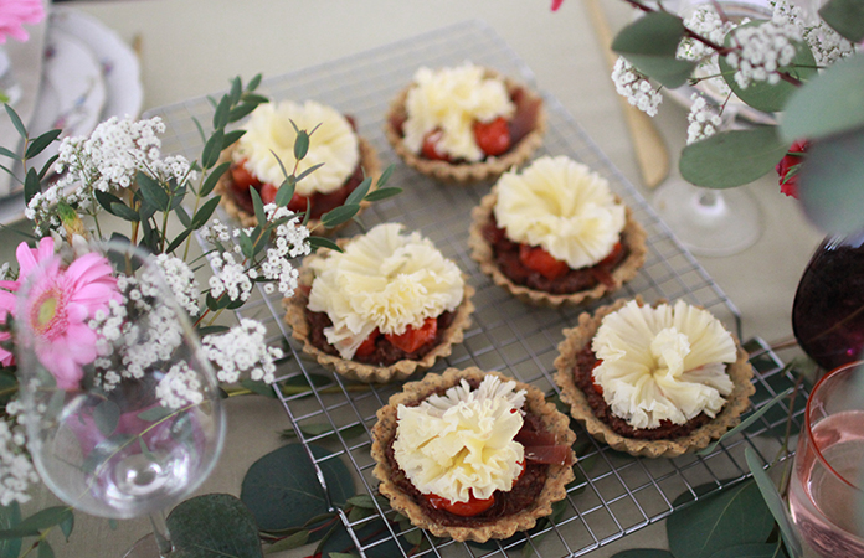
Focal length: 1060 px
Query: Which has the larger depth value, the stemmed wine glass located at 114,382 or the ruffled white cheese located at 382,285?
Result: the ruffled white cheese
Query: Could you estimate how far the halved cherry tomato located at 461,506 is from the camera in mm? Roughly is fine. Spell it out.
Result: five hundred eleven millimetres
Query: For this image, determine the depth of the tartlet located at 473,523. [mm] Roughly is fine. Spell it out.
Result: five hundred fourteen millimetres
